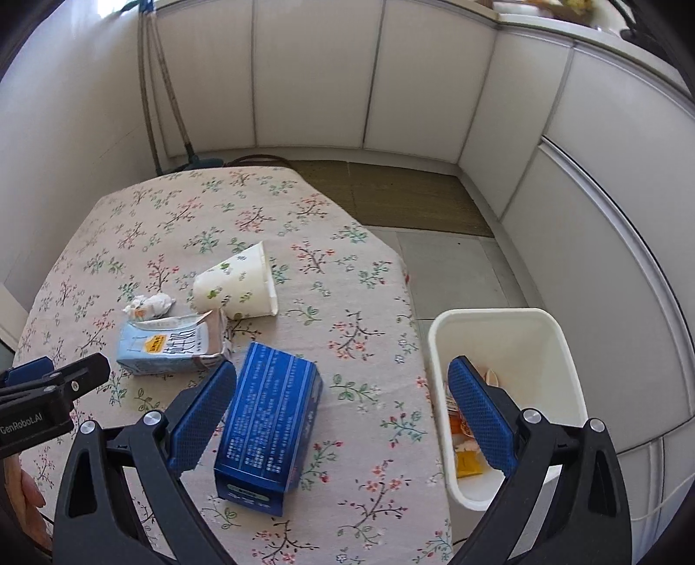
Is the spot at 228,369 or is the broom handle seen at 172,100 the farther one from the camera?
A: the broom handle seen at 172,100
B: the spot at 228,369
A

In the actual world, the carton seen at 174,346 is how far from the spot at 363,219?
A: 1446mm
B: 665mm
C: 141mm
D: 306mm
B

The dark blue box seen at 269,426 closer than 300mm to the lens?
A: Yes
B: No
A

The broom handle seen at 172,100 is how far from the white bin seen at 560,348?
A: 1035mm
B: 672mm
A

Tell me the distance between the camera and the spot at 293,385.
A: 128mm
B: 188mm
B

